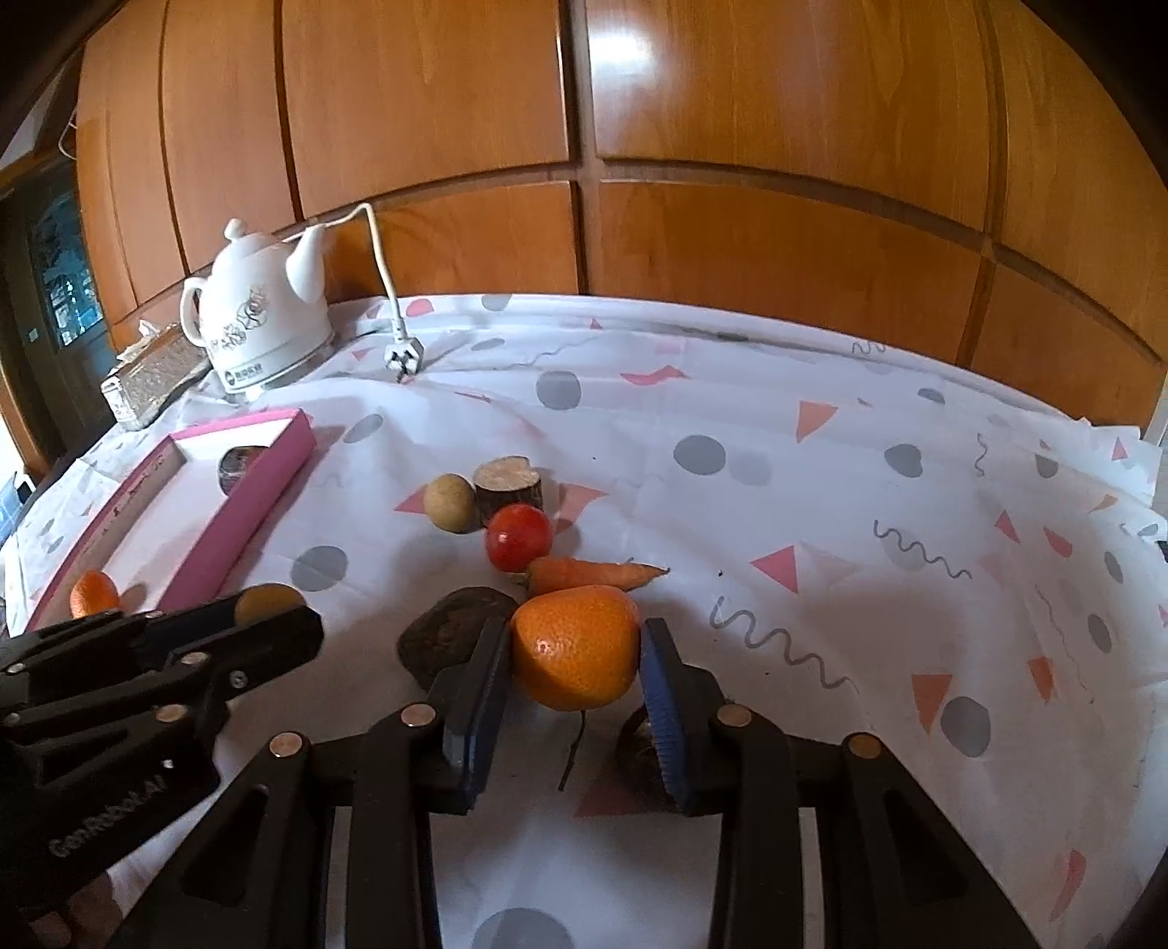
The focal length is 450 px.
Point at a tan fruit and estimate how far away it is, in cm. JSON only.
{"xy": [450, 501], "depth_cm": 20.2}
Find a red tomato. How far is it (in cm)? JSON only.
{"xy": [518, 537], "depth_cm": 18.6}
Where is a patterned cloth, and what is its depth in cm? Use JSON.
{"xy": [839, 512], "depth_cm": 21.2}
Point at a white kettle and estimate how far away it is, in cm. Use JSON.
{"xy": [259, 313], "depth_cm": 32.6}
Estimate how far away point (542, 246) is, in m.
0.375
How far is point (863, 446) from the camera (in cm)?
23.7
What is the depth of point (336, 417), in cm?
29.3
